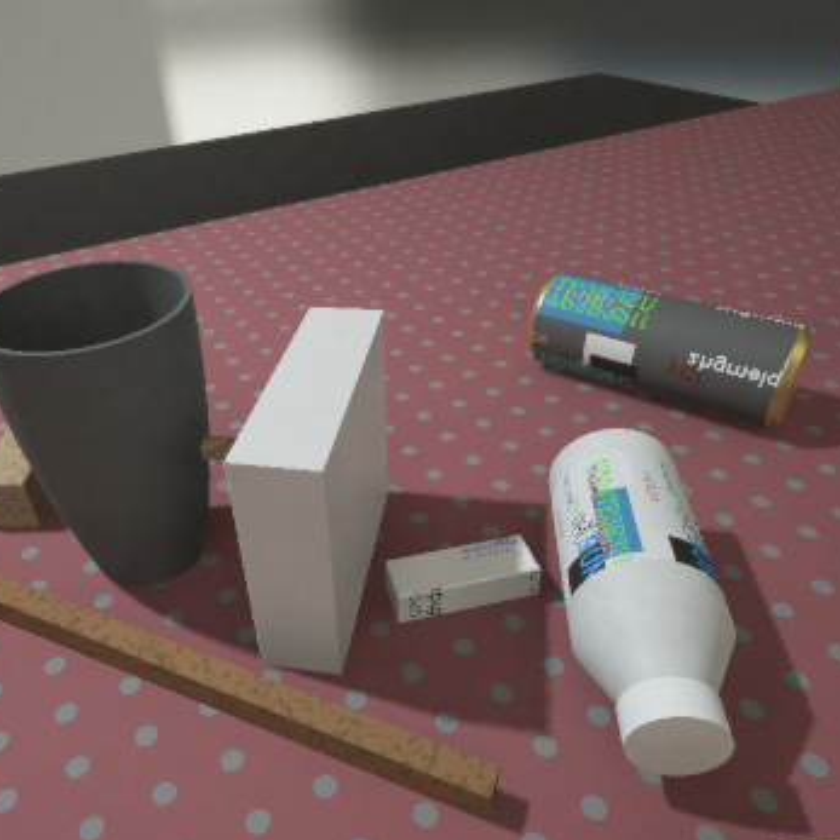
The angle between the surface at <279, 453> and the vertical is 89°.
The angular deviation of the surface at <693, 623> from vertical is 57°.
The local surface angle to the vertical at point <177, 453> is 6°.
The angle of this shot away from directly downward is 55°.
